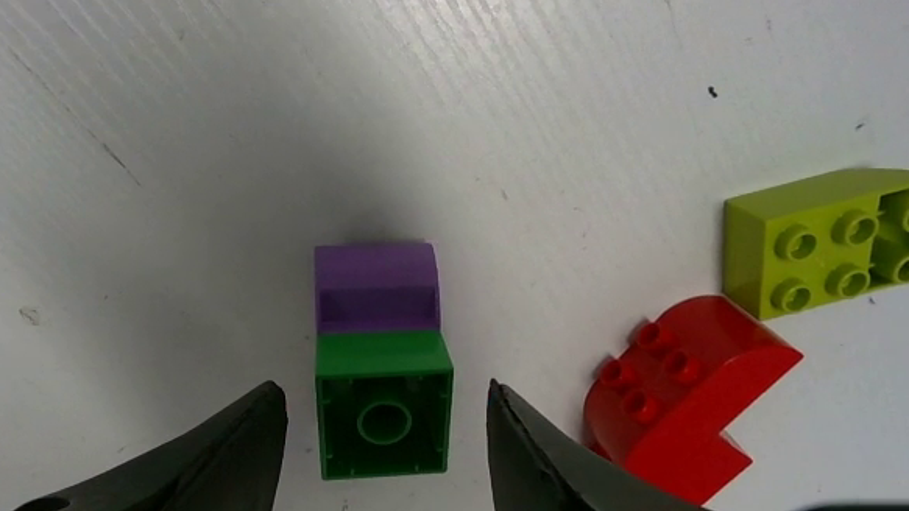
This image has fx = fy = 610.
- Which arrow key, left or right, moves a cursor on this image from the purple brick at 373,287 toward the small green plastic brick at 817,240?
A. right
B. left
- A. right
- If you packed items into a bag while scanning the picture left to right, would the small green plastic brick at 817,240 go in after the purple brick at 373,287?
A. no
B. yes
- B. yes
